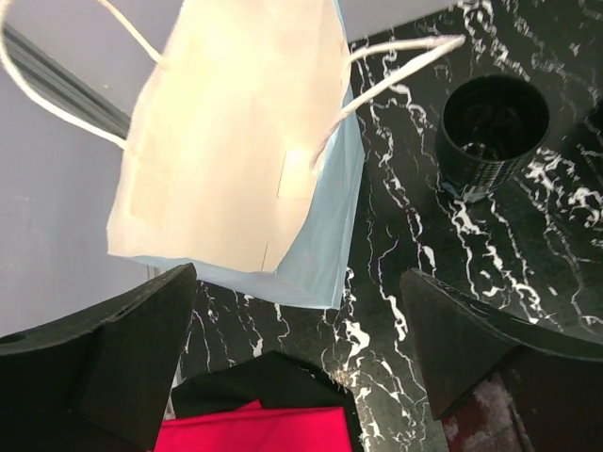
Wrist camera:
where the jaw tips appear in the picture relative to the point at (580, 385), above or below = above
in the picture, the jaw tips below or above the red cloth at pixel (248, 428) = above
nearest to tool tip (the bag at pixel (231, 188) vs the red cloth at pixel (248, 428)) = bag
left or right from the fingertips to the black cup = right
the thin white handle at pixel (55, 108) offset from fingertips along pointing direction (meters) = 0.120
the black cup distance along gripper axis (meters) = 0.247
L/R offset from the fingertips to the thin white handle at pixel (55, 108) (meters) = 0.153 left
